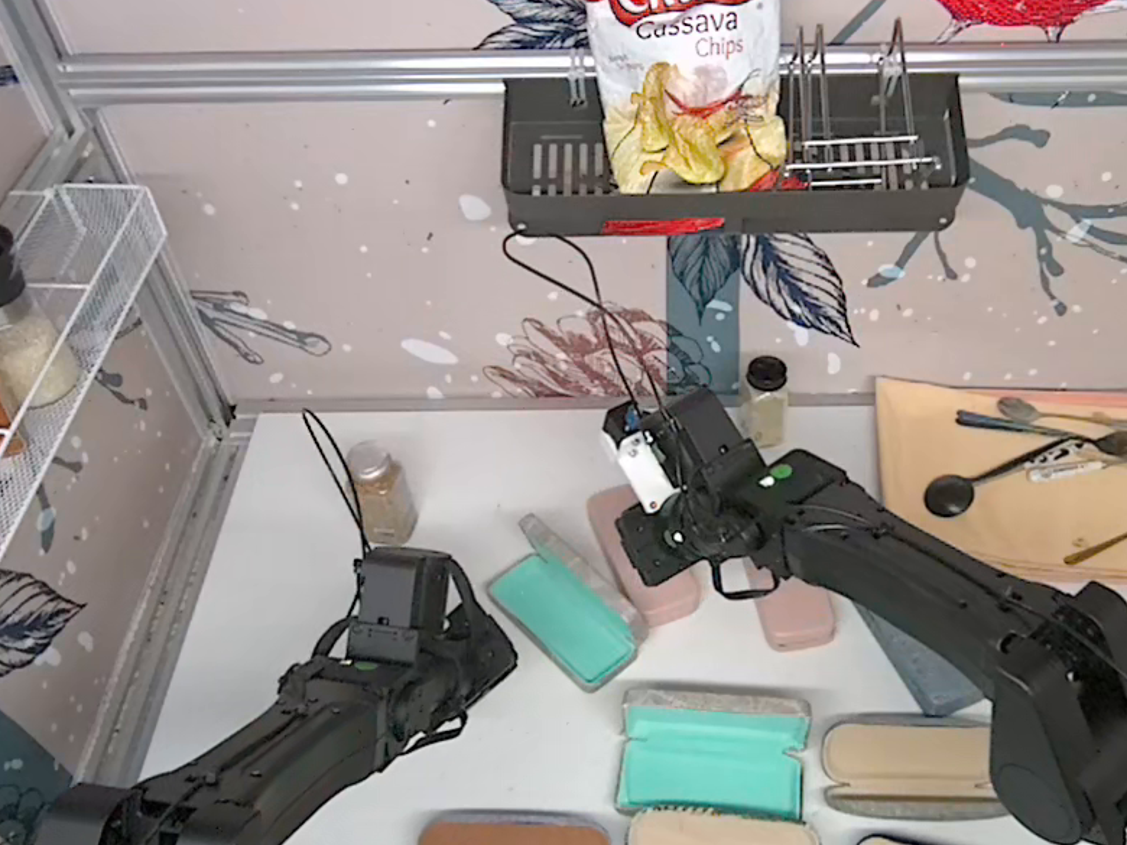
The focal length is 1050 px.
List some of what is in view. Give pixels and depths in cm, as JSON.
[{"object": "white patterned cutlery handle", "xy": [1067, 460], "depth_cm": 115.7}, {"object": "silver spoon", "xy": [1010, 408], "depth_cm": 120.7}, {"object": "black ladle spoon", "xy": [948, 494], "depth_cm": 113.6}, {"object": "iridescent cutlery piece", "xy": [1009, 425], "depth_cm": 120.5}]
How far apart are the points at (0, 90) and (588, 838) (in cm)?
81.4
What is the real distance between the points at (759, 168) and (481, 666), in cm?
48.3
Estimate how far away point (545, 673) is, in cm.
100.2
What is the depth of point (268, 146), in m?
1.04
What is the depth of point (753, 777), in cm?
92.1
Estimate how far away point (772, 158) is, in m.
0.91
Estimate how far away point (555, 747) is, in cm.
96.2
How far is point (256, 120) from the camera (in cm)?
102.4
